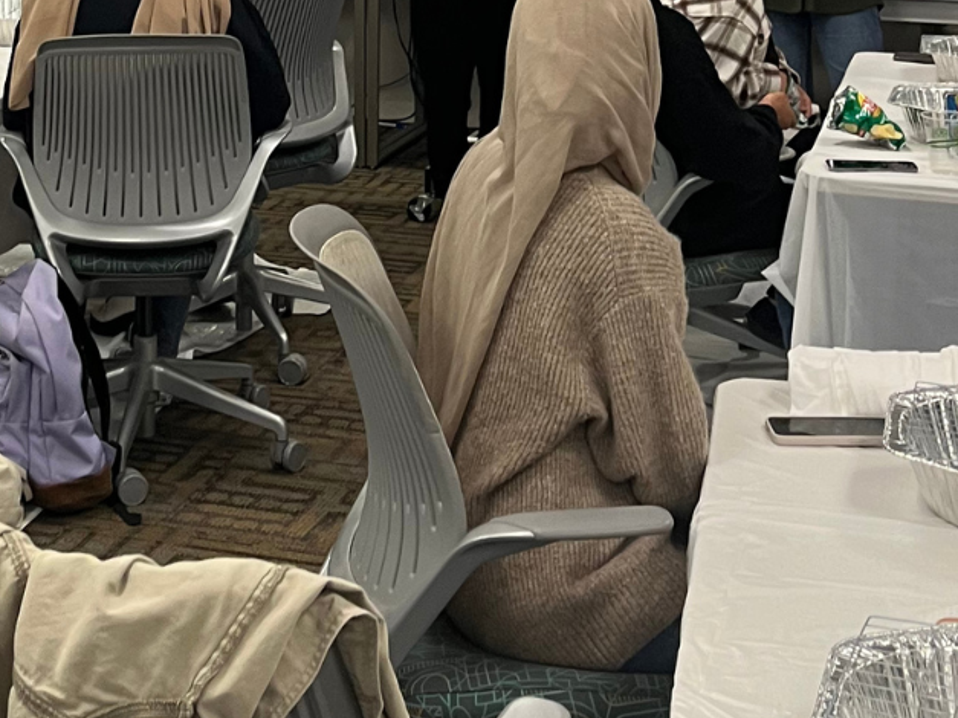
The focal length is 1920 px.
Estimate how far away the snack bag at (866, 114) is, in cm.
357.8
